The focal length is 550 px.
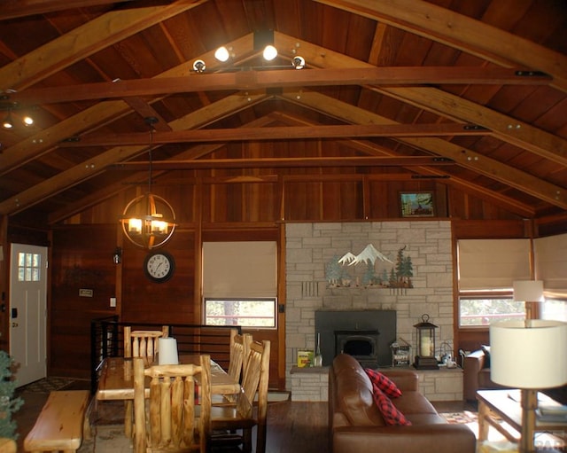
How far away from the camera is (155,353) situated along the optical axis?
5.61 metres

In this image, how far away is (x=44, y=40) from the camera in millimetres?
4801

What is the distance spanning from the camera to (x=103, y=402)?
6809 mm

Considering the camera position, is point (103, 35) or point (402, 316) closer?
point (103, 35)

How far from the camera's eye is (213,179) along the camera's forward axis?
8703mm

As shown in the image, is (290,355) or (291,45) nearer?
(291,45)

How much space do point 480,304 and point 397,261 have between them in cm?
143

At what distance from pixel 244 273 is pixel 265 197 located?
1.24m

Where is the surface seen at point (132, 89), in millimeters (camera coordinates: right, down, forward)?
(-1384, -1258, 5000)

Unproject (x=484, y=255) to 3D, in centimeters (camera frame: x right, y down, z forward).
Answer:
(304, 44, 828)

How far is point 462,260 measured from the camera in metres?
8.28

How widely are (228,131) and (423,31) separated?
2.66m

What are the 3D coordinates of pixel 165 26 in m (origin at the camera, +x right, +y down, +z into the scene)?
(-1.13, -1.91, 5.21)

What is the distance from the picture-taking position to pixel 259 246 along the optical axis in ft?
27.9

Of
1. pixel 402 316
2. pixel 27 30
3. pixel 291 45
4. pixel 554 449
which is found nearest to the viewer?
pixel 554 449

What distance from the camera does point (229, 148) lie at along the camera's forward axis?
8.74 meters

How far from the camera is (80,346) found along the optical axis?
8891mm

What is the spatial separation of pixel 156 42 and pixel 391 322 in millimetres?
5076

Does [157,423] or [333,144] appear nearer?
[157,423]

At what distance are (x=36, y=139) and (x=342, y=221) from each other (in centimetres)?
436

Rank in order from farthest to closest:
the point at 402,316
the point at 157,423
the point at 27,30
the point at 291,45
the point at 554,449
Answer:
the point at 402,316
the point at 291,45
the point at 27,30
the point at 554,449
the point at 157,423

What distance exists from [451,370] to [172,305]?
430 centimetres

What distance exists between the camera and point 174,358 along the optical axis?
435 cm
